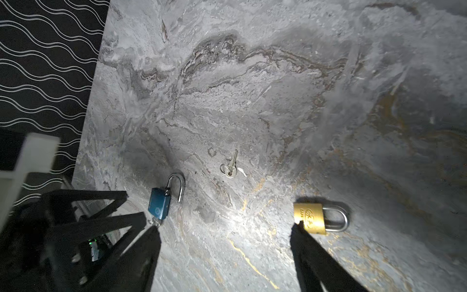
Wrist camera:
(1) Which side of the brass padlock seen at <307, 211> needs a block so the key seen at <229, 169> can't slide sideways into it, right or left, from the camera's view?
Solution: Left.
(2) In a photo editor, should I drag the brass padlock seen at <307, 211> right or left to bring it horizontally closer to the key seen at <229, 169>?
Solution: Left.
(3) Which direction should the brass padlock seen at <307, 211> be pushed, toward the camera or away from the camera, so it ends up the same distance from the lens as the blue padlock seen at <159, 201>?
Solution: Away from the camera.
